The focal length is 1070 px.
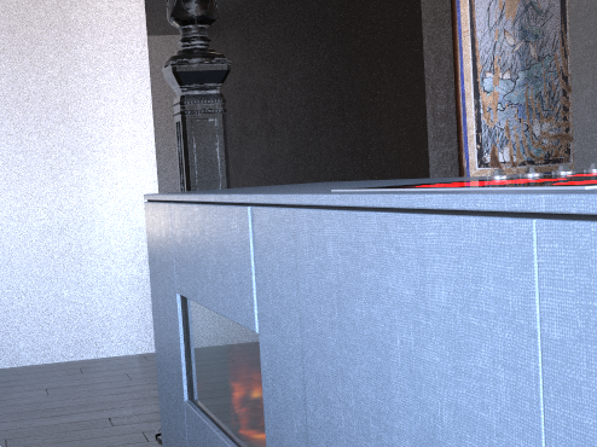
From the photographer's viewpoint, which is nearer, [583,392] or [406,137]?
[583,392]

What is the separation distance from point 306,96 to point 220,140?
176 inches

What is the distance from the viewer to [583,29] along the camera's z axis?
5126 mm

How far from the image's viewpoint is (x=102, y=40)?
5408mm

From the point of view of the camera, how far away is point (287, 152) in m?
8.61

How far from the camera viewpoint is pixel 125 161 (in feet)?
17.9

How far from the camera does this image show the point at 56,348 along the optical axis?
212 inches

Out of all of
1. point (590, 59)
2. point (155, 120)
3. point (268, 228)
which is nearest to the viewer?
point (268, 228)

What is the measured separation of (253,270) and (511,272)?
3.48ft

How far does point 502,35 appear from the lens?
5.97 metres

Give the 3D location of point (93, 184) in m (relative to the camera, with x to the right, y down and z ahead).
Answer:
(-1.04, -0.20, 5.41)

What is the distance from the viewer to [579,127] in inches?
205

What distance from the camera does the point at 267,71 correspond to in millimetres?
8994

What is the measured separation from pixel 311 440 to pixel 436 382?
563mm

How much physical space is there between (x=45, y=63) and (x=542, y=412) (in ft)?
15.3

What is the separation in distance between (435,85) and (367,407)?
4611 millimetres

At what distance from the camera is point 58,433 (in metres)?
3.81

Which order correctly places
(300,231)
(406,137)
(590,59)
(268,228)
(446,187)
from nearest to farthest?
1. (446,187)
2. (300,231)
3. (268,228)
4. (590,59)
5. (406,137)

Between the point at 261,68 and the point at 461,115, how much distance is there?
3.54 m

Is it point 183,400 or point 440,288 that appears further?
point 183,400

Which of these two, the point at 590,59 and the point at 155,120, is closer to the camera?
the point at 590,59

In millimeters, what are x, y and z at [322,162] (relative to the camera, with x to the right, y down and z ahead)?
(168, -438, 7759)

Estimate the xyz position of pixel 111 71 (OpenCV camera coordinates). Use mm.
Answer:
(-943, -764, 5425)
